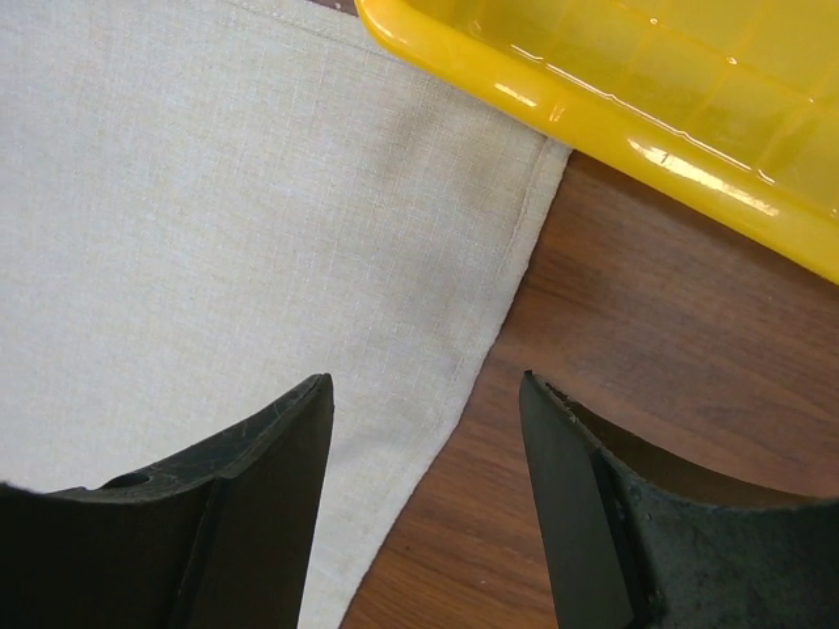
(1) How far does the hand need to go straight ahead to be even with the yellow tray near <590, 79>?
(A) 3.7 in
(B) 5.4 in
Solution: A
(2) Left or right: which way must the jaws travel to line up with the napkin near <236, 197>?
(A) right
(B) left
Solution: B
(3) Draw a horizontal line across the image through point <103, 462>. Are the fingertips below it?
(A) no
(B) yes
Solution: A
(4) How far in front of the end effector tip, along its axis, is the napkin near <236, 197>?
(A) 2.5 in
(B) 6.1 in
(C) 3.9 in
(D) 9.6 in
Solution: C
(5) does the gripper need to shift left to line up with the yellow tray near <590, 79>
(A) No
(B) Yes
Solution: A
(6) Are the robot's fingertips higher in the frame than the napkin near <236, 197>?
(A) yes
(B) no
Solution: B
